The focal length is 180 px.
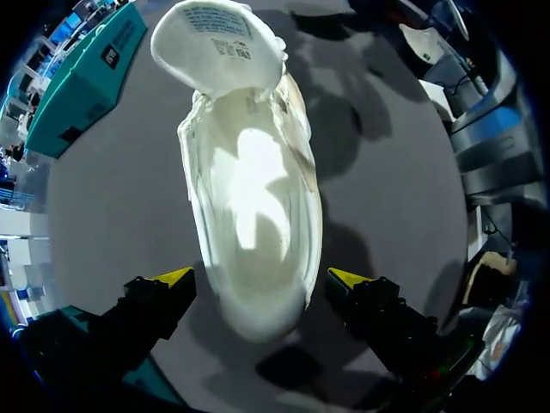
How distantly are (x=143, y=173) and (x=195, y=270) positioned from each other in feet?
0.481

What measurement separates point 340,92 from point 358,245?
20.5 cm

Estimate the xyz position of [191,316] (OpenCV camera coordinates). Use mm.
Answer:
(-99, 139, 184)

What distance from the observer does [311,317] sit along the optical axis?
18.2 centimetres

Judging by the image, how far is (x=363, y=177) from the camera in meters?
0.194

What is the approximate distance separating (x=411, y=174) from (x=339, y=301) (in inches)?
8.54

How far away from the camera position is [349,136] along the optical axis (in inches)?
7.83

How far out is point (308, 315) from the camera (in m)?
0.182

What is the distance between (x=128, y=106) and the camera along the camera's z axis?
0.213 meters

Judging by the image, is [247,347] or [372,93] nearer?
[247,347]

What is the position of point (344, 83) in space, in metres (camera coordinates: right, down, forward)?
(0.110, -0.179, 0.207)

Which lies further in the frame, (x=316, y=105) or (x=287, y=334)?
(x=316, y=105)

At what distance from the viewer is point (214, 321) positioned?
183 mm

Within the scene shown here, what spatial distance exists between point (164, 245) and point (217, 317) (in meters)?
0.109

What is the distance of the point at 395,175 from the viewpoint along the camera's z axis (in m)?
0.193

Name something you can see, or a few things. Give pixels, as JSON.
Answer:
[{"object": "tongue", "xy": [218, 44]}]

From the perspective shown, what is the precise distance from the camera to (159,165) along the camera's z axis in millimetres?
201
